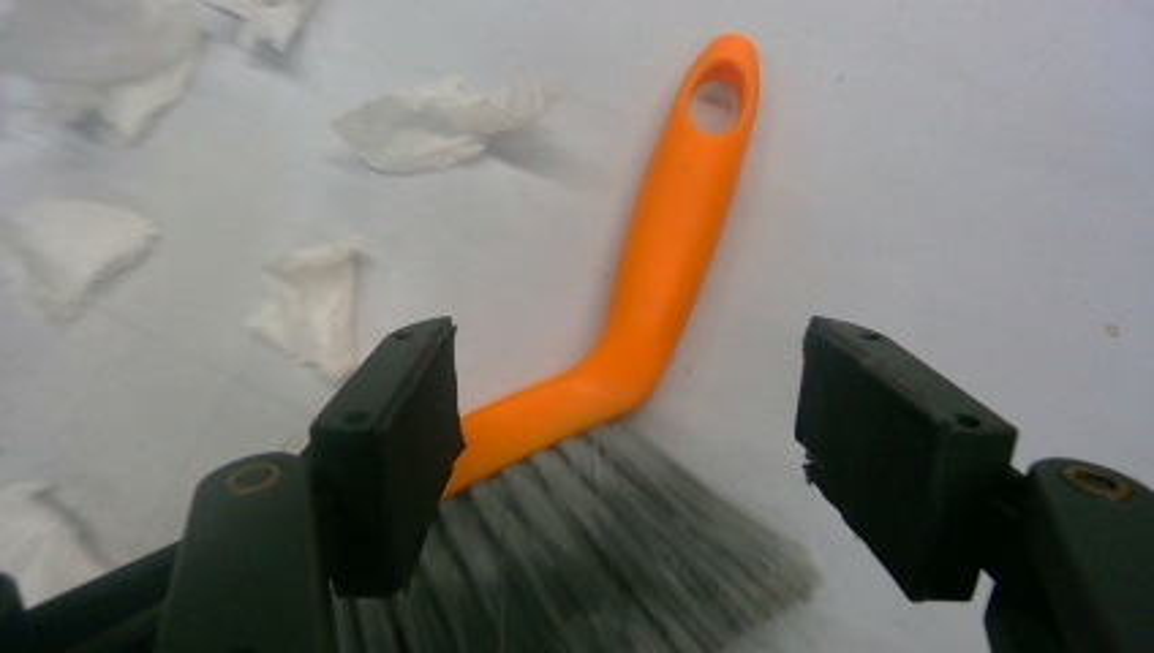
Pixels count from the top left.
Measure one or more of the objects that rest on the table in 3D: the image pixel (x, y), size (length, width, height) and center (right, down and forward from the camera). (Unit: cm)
1. orange brush: [684, 197], [14.2, 3.4, 2.0], [1.8, -1.5, 15.8] cm

